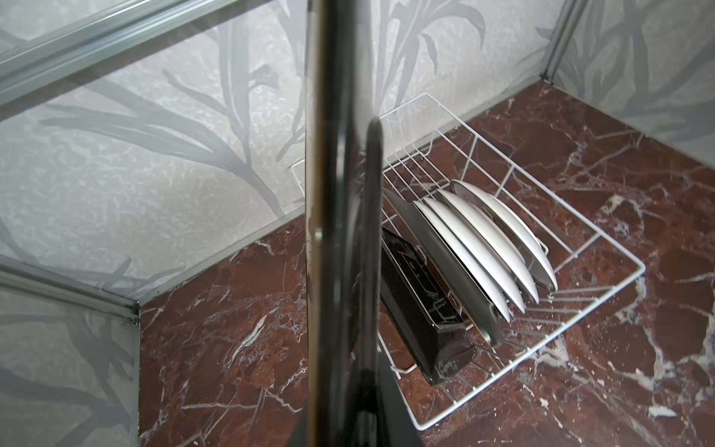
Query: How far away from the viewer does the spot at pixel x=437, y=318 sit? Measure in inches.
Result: Approx. 10.1in
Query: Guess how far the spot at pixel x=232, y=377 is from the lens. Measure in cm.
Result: Approx. 43.9cm
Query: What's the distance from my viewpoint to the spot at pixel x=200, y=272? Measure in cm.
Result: Approx. 56.8cm
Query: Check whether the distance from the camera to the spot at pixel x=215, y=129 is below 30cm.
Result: No
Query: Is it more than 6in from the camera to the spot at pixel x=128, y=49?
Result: Yes
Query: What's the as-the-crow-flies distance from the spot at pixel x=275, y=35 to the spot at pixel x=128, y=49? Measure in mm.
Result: Approx. 186mm
